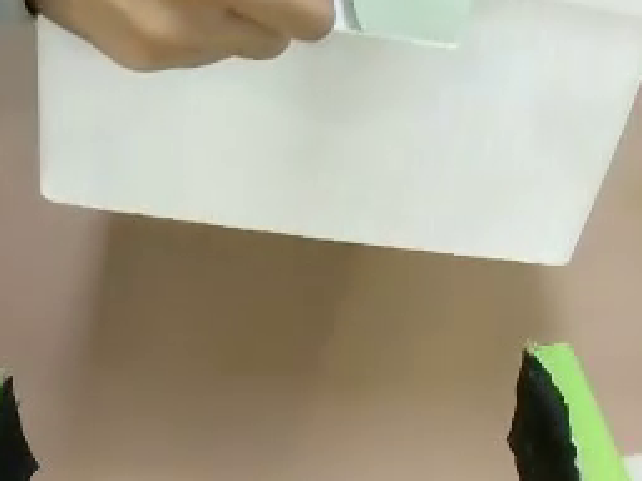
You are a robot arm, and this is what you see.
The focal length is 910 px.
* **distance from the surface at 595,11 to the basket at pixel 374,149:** 11 cm.
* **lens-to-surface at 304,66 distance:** 36 cm.
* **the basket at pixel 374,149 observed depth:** 39 cm.
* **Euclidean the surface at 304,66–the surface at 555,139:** 12 cm.
